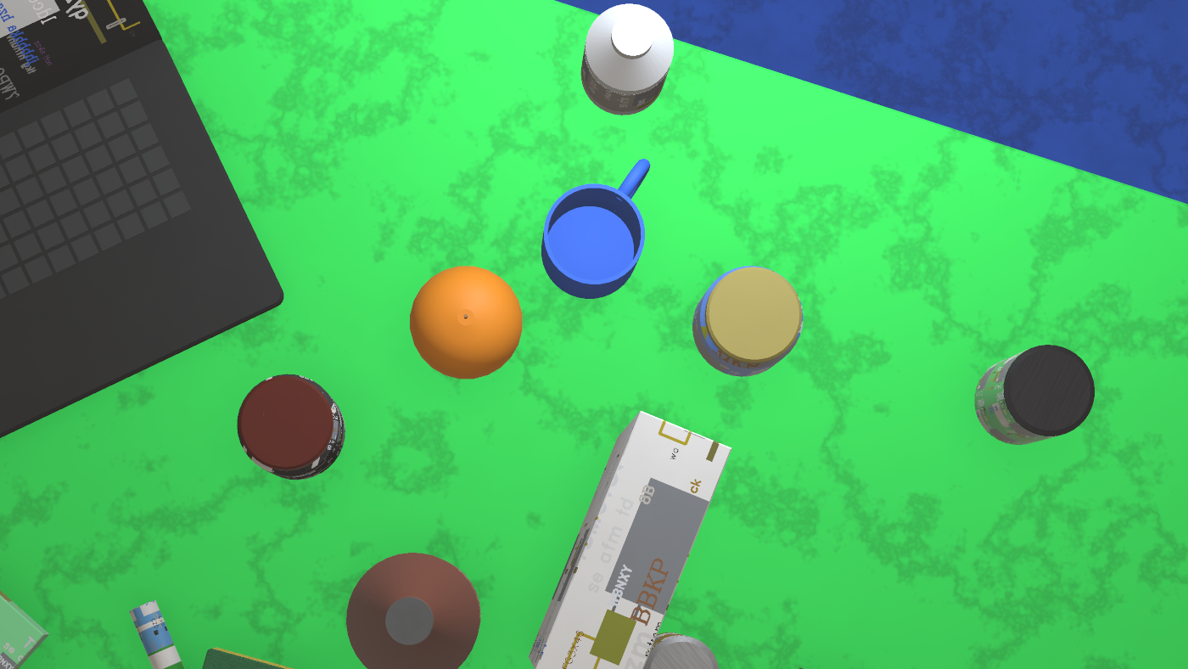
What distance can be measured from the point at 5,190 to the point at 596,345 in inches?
18.07

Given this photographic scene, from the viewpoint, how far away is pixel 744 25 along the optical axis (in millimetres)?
2899

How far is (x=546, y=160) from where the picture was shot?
2.003 metres

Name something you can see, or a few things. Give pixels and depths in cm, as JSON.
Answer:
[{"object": "jar", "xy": [291, 427], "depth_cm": 186.1}]

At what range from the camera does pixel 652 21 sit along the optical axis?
6.233 feet

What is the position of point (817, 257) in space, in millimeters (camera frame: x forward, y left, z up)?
(2004, -171, 59)

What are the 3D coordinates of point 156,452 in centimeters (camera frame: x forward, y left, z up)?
(197.0, 32.8, -8.9)

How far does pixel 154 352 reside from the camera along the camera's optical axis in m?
1.965

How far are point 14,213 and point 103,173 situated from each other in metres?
0.073

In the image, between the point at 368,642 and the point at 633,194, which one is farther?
the point at 633,194

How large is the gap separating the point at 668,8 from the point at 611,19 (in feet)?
3.311

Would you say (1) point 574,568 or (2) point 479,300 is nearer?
(1) point 574,568

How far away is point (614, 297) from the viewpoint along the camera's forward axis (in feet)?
6.545

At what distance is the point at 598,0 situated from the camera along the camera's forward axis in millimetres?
2896

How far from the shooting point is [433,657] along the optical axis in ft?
5.590

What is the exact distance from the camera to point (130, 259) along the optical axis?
6.467ft

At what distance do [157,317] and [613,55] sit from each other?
0.397 metres

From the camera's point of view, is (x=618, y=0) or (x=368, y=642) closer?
(x=368, y=642)
